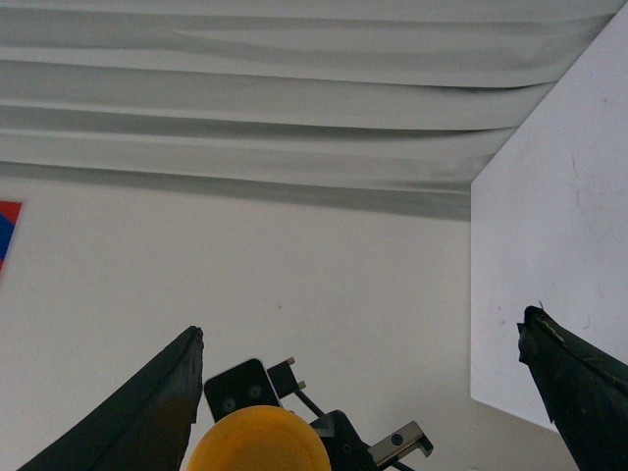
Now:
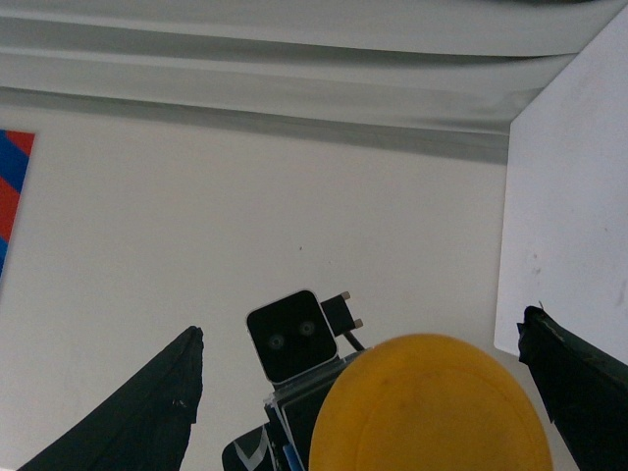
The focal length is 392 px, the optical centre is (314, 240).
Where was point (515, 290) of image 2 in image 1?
[485, 341]
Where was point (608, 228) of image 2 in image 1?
[555, 283]
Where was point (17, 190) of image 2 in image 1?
[1, 257]
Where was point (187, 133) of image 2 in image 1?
[170, 200]
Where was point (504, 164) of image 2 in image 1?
[468, 220]
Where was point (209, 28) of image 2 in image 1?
[189, 112]
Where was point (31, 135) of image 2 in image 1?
[18, 204]
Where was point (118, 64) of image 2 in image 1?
[105, 140]
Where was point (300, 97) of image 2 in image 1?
[275, 166]
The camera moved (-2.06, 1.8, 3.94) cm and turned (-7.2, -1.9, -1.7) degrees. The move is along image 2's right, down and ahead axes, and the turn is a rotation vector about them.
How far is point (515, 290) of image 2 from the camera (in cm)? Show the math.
In image 1: (485, 341)
Lens distortion: small
Corrected for the turn = (485, 341) rotated by (7.2, 1.9, 1.7) degrees = (494, 296)
Shift in x = 494 - 515 = -21 px
Pixels from centre = 494 - 314 = 180 px
Depth = (focal length * move right - pixels from centre * move ahead) / shift = (392 * (-2.06) - 180 * 3.94) / (-21) = (-807.52 - 709.2) / (-21) = -1516.72 / (-21) = 72.2 cm
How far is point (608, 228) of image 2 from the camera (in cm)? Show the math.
In image 1: (555, 283)
Lens distortion: small
Corrected for the turn = (555, 283) rotated by (7.2, 1.9, 1.7) degrees = (571, 241)
Shift in x = 571 - 608 = -37 px
Pixels from centre = 571 - 314 = 257 px
Depth = (focal length * move right - pixels from centre * move ahead) / shift = (392 * (-2.06) - 257 * 3.94) / (-37) = (-807.52 - 1012.58) / (-37) = -1820.1 / (-37) = 49.2 cm
